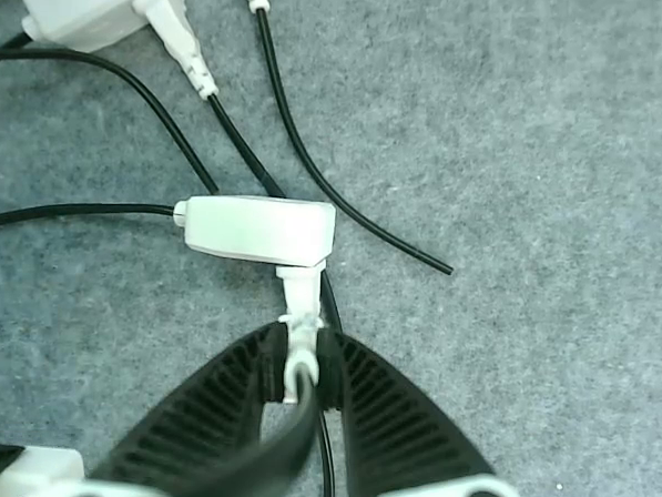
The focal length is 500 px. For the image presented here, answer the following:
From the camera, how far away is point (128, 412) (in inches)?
8.07

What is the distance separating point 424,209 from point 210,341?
99 mm

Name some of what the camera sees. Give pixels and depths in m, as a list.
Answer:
- white flat two-prong plug [260,226]: 0.166 m

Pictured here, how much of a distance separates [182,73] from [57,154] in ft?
0.196

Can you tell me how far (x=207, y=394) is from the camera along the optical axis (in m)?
0.099

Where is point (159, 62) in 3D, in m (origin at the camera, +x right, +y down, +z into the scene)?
(-0.067, -0.072, 0.195)

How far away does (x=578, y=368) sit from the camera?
0.624 ft

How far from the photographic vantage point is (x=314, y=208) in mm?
165

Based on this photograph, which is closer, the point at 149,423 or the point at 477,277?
the point at 149,423

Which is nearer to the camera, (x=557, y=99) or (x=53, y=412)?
(x=557, y=99)

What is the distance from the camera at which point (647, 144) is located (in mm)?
184

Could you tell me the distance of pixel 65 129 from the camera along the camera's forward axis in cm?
19.9

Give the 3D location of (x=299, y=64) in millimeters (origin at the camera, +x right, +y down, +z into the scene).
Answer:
(-12, -70, 192)

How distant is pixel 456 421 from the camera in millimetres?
195

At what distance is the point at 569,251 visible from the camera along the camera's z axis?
0.617ft

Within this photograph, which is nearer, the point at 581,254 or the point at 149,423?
the point at 149,423

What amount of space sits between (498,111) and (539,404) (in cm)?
11.3

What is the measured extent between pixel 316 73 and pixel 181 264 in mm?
91
